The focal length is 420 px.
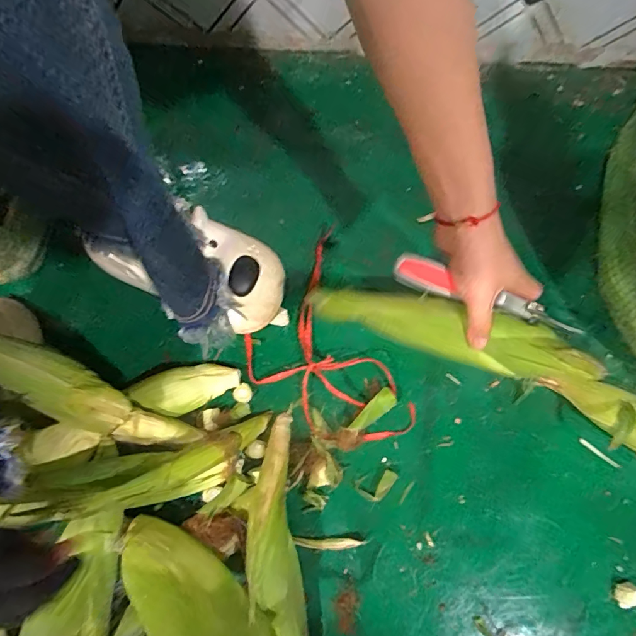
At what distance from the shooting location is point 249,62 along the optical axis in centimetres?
65.9

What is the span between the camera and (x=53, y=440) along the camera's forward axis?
42.8cm

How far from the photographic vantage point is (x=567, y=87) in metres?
0.64

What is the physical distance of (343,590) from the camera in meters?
0.44

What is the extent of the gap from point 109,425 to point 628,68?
81.7 centimetres

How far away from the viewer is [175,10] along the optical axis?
0.62m

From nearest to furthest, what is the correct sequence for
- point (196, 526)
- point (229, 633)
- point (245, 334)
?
point (229, 633), point (196, 526), point (245, 334)

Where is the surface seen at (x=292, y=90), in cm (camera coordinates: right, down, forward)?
(-3.5, -32.4, 66.0)

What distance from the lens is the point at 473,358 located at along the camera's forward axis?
0.40m

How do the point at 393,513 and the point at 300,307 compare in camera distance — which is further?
the point at 300,307

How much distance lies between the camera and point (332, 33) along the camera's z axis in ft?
2.04

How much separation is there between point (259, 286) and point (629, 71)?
0.61 meters

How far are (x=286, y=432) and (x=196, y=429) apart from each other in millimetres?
103

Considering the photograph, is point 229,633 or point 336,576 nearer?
point 229,633

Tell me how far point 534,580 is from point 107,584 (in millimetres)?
463

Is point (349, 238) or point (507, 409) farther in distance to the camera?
point (349, 238)

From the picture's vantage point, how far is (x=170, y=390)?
48.5 cm

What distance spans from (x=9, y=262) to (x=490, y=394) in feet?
1.99

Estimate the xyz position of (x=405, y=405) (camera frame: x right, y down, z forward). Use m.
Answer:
(0.107, 0.109, 0.503)

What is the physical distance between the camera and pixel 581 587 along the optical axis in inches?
17.12

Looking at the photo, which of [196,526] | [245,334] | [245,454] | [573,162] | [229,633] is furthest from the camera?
[573,162]

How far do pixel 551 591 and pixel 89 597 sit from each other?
19.32 inches

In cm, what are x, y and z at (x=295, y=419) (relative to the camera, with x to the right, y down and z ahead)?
(-2.7, 12.4, 49.6)
